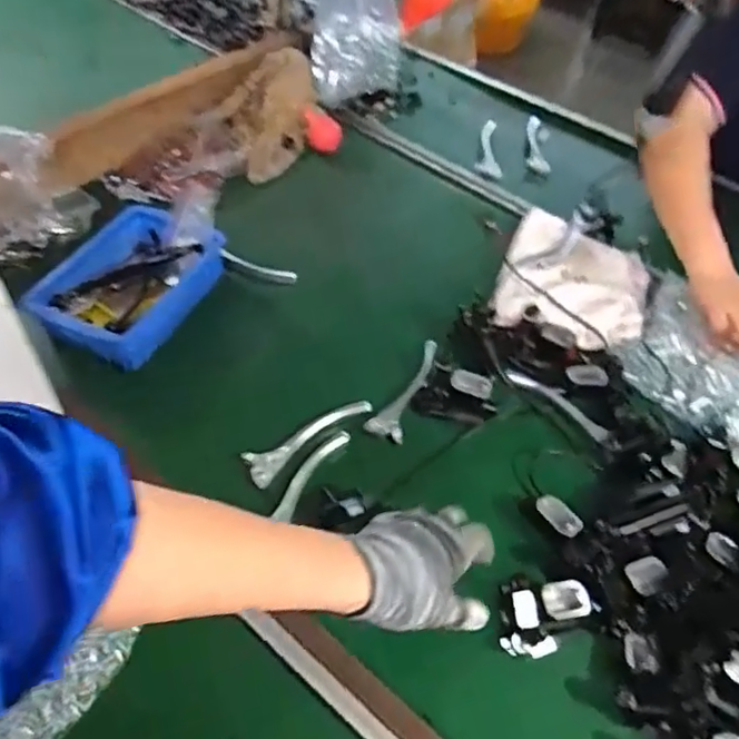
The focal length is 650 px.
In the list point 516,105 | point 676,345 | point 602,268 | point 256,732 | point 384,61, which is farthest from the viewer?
point 516,105

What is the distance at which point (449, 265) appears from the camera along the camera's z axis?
85.0 centimetres

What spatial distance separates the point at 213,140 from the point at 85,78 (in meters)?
0.37

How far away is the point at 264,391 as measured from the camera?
2.418 feet

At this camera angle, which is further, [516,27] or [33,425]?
[516,27]

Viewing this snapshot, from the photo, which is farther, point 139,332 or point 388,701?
point 139,332

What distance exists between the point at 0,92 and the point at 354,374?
2.910 feet

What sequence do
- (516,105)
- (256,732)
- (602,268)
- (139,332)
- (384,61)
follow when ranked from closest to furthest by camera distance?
(256,732), (139,332), (602,268), (384,61), (516,105)

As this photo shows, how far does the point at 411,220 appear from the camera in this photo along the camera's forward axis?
0.91 meters

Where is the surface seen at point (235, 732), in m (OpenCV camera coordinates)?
(-0.104, 0.281, 0.502)

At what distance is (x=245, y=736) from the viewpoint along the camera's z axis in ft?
1.64

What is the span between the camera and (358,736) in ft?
1.66

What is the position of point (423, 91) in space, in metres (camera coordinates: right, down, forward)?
(0.092, -0.475, 1.112)

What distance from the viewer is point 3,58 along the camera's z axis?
110.1cm

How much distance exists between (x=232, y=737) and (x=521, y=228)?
69.3 centimetres

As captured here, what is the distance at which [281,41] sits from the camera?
1.01m

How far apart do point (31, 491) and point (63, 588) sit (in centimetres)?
4.2

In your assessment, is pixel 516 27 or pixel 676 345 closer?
pixel 676 345

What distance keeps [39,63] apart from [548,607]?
1.17 m

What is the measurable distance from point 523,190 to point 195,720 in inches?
33.14

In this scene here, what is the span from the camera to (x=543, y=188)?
1026 millimetres

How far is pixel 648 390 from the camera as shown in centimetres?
72.4

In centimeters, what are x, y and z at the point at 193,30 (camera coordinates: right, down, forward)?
(-32.7, -62.8, 120.5)
